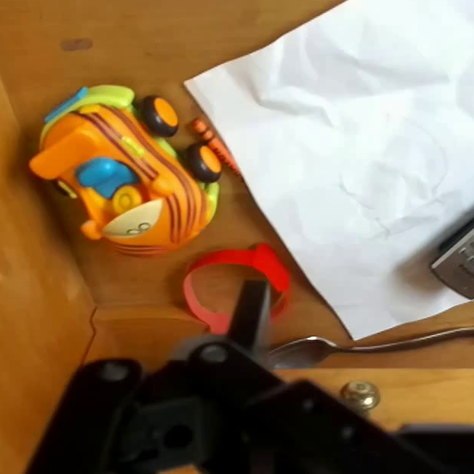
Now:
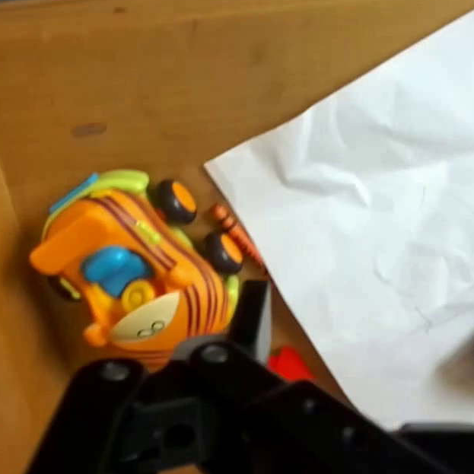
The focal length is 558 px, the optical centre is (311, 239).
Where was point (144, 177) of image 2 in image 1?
[129, 93]
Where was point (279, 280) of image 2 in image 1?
[254, 187]
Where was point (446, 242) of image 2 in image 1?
[405, 163]
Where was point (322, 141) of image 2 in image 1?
[294, 67]
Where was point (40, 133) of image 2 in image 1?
[34, 46]
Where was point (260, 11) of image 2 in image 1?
out of view
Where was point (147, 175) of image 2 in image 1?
[132, 91]
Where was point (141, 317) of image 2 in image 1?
[130, 219]
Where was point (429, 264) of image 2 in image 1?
[389, 182]
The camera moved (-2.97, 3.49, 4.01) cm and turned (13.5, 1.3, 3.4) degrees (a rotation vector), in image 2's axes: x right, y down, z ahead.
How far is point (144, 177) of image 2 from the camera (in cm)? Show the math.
Same point in image 1: (129, 93)
Lens distortion: small
Corrected for the turn = (129, 93) rotated by (-13.5, -1.3, -3.4) degrees = (116, 238)
Shift in y = 238 − 177 = 61 px
Pixels from centre = 238 − 239 = -1 px
Depth = (focal length × move down − pixels from centre × move ahead) ÷ shift = (558 × 3.49 − (-1) × 4.01) ÷ 61 = (1947.42 − (-4.01)) ÷ 61 = 1951.43 ÷ 61 = 32.0 cm
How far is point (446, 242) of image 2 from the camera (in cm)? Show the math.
Same point in image 1: (405, 163)
Lens distortion: small
Corrected for the turn = (405, 163) rotated by (-13.5, -1.3, -3.4) degrees = (391, 290)
Shift in x = 391 − 446 = -55 px
Pixels from centre = 391 − 311 = 80 px
Depth = (focal length × move right − pixels from centre × move ahead) ÷ shift = (558 × (-2.97) − 80 × 4.01) ÷ (-55) = (-1657.26 − 320.8) ÷ (-55) = -1978.06 ÷ (-55) = 36.0 cm
